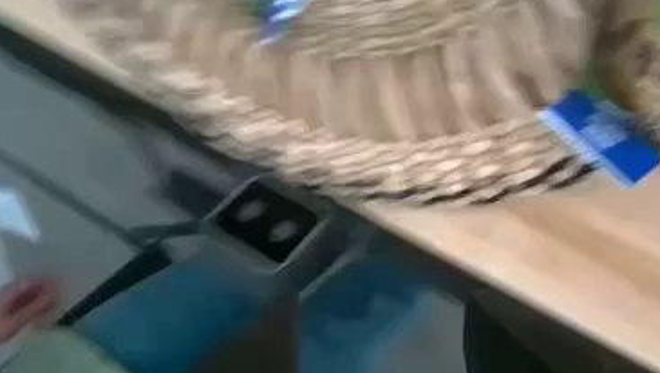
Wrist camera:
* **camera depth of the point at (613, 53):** 0.186 metres
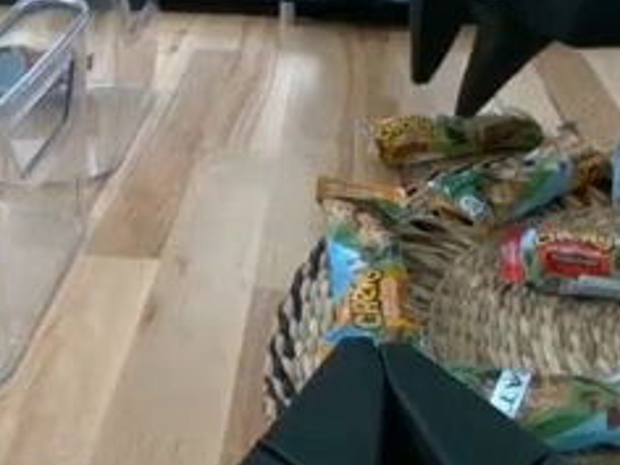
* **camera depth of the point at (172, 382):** 0.319 metres
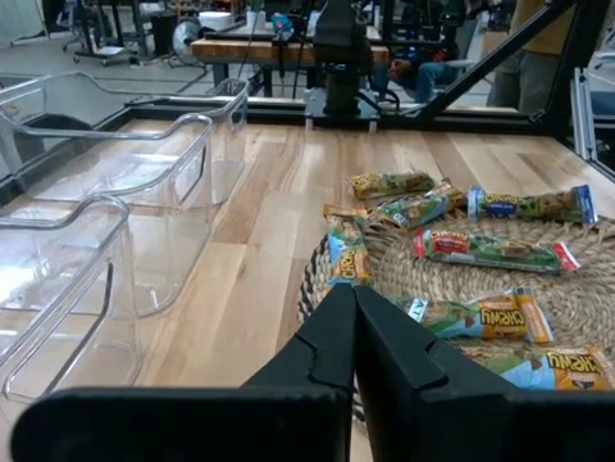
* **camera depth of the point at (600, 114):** 0.756 metres
